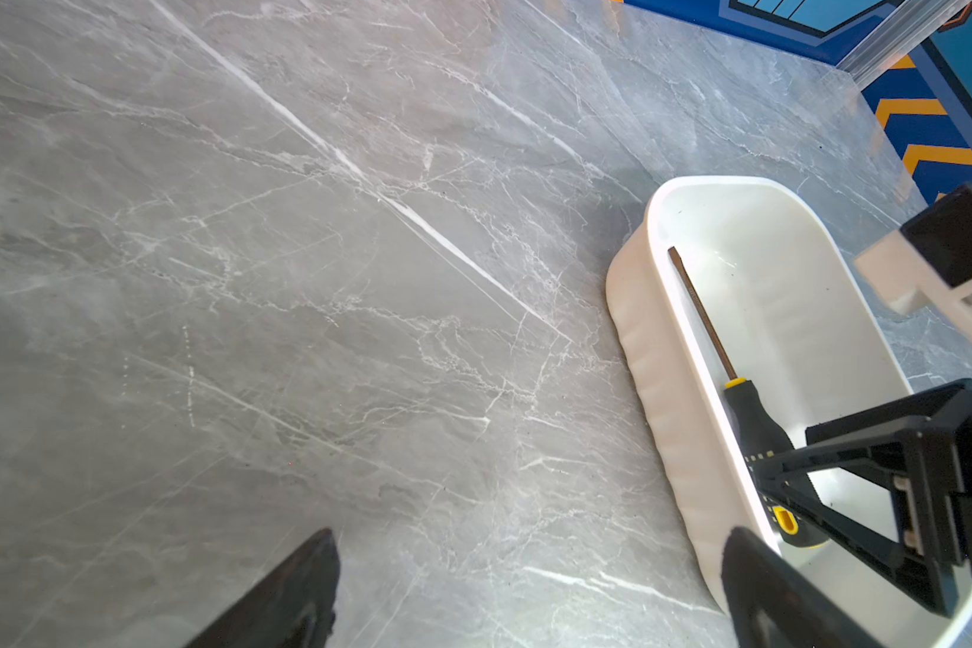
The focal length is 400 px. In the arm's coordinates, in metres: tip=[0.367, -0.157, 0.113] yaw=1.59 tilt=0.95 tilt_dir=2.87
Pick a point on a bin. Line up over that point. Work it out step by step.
Bin: at (655, 371)
Where the gripper would land: (450, 541)
Offset right in the image: about 0.098 m
Offset up in the image: about 0.076 m
Image right, in the arm's axes = (cos(yaw), sin(yaw)) = (cos(1.59), sin(1.59)) = (-0.019, 1.000)
Image up, in the arm's axes = (-sin(yaw), cos(yaw)) = (-1.000, -0.019)
Move = offset right * image right + offset up * image up = 0.098 * (-0.019, 1.000) + 0.076 * (-1.000, -0.019) = (-0.078, 0.097) m
Goal = tip + move = (0.367, -0.157) + (-0.078, 0.097) = (0.289, -0.060) m
Length of the move = sqrt((-0.078)^2 + 0.097^2) = 0.124 m
Lined up before moving (within 0.02 m)? 0.124 >= 0.02, so no
